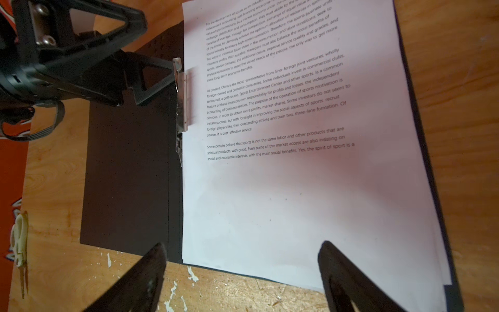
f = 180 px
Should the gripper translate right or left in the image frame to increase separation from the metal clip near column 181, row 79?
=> right
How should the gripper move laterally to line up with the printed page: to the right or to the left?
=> right
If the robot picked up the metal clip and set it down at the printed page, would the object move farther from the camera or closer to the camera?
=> closer
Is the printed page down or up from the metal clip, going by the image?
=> down
